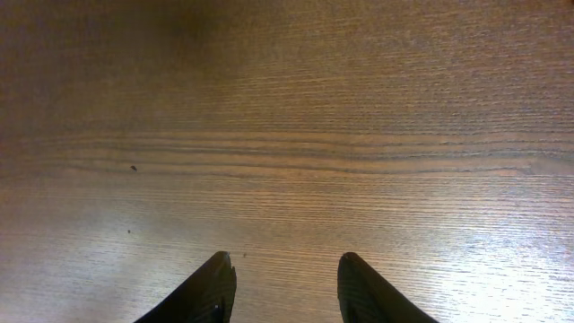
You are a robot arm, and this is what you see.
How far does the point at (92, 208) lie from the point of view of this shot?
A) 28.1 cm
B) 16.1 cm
A
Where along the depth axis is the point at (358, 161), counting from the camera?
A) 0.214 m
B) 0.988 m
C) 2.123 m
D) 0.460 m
A
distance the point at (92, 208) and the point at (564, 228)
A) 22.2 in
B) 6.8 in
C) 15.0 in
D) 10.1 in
C
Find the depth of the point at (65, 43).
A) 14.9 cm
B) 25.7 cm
B
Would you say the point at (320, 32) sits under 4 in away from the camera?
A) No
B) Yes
A
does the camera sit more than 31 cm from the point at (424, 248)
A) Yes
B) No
B
